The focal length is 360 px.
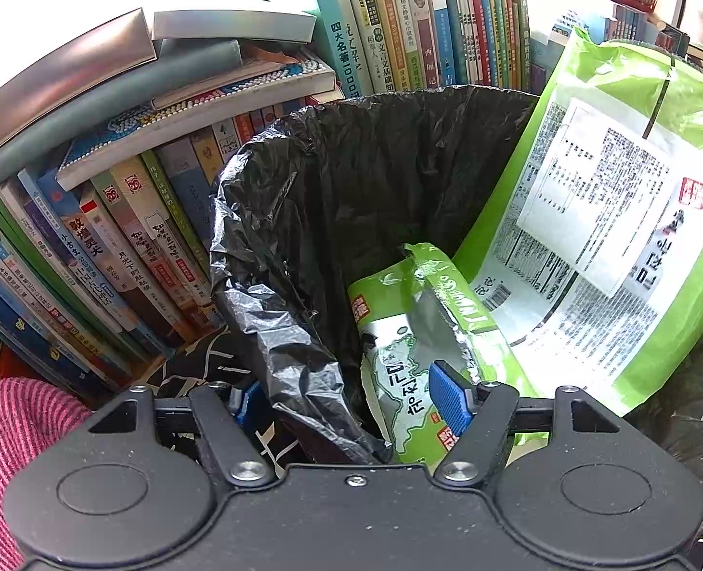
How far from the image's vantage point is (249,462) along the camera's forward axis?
2.41 inches

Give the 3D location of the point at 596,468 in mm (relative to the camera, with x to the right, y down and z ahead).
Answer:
(49, 37, 52)

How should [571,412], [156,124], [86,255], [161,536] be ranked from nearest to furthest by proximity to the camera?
[161,536] → [571,412] → [156,124] → [86,255]

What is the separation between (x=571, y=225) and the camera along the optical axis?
19.1cm

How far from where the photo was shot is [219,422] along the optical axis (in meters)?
0.073

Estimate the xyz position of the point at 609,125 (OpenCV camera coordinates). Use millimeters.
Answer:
(154, -95, 155)

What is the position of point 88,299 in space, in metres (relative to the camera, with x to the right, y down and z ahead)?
(-0.231, 0.013, 0.251)

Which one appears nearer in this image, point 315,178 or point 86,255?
point 315,178

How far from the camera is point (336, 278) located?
237 mm

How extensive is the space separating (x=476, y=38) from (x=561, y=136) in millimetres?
151

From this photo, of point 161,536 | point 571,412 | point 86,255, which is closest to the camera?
point 161,536

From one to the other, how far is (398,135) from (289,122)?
0.076 metres

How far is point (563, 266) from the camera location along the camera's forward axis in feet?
0.664

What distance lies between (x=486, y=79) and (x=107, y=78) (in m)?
0.323

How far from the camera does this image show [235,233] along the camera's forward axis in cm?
11.2

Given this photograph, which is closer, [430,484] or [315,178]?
[430,484]

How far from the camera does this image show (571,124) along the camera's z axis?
174mm

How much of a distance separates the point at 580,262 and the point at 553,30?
25.2 centimetres

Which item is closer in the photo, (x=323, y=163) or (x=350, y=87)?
(x=323, y=163)

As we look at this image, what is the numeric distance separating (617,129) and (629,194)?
0.040 meters

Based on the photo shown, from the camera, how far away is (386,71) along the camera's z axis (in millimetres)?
254

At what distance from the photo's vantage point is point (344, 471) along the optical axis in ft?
0.201

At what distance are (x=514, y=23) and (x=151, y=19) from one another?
305 millimetres
